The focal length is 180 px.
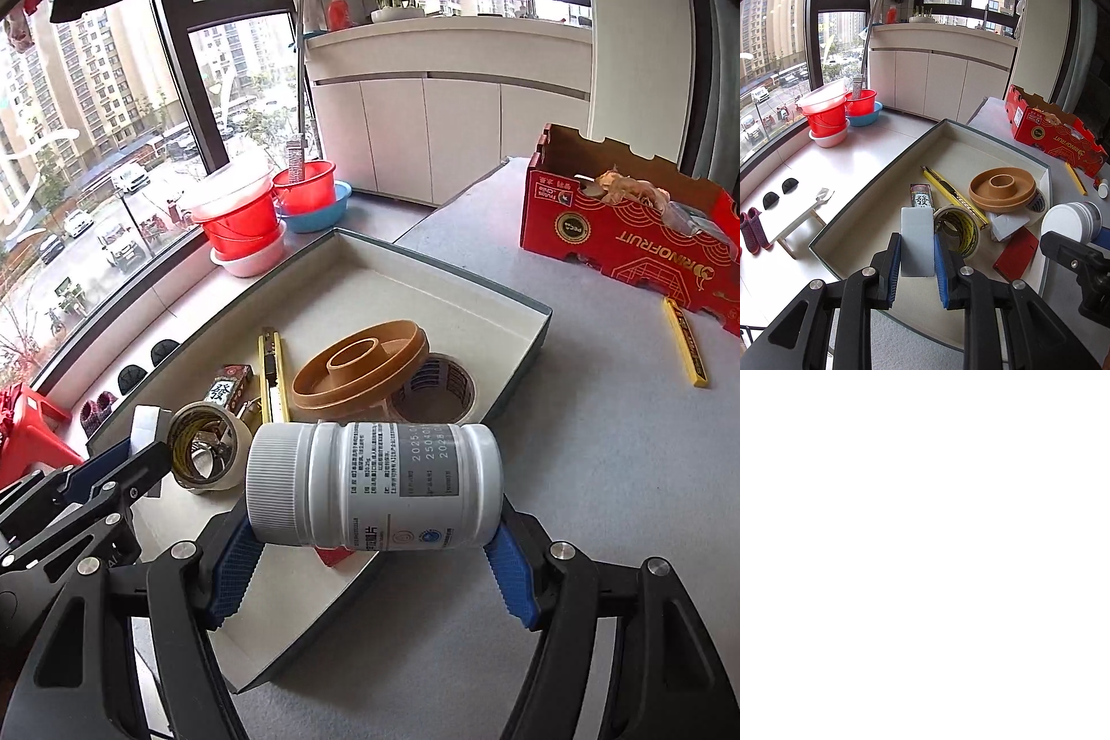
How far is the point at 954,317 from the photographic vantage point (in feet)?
0.399

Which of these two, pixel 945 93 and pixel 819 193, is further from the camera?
pixel 945 93

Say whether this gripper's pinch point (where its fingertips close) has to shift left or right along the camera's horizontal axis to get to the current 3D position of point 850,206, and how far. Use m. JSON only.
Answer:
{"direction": "left", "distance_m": 0.065}

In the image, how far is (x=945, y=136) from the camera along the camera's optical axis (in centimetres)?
30.6

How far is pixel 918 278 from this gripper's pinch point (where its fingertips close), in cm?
4.7

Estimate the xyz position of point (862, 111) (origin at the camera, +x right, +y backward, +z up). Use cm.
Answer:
(-48.4, -123.3, 58.7)

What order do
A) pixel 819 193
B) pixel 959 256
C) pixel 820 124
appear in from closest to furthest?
pixel 959 256 → pixel 819 193 → pixel 820 124

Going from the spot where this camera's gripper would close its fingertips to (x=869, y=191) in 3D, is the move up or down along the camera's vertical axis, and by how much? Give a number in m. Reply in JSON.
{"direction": "up", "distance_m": 0.035}

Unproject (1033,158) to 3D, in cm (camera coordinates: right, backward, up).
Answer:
(18.2, -24.9, 4.7)

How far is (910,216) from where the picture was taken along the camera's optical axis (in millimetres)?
124

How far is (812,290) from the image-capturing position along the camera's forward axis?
0.181ft

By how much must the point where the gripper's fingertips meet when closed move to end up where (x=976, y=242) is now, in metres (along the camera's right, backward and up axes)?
(0.049, -0.006, -0.005)

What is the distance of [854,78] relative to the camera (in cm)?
112.6

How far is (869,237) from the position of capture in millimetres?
167

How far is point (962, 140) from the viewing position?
11.84 inches

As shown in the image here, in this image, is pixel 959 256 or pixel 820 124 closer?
pixel 959 256

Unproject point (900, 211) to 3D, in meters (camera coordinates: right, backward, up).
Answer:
(-0.028, -0.192, -0.030)

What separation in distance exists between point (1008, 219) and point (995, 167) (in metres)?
0.126

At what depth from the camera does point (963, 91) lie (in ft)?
3.560

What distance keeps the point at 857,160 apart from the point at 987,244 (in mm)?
1023

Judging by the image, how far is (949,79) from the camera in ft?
3.501

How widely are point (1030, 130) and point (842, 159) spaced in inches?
41.10

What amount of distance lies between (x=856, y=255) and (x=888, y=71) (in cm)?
148.2

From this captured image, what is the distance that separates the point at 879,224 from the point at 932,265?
3.48 inches

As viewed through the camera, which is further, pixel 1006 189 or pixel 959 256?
pixel 1006 189

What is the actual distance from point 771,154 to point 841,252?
4.090 ft

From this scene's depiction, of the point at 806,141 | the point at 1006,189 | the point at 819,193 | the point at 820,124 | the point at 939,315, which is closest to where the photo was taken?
the point at 939,315
